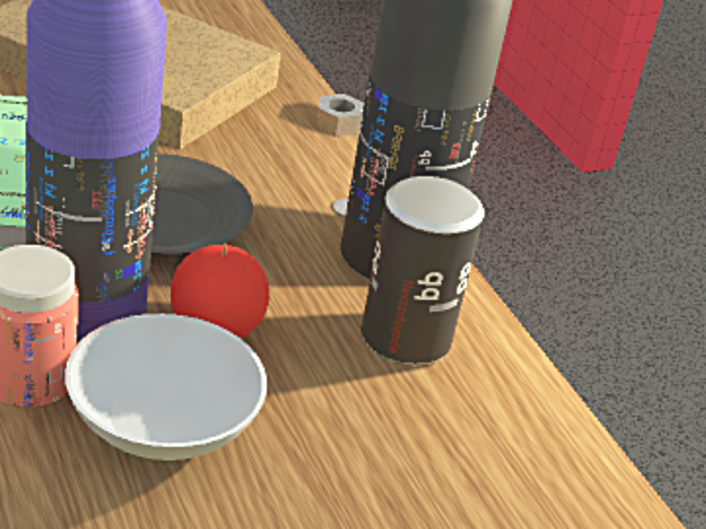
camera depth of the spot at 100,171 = 869 millimeters
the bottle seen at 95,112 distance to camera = 843 millimeters
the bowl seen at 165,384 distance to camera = 925 millimeters
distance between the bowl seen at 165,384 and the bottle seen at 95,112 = 197 millimeters
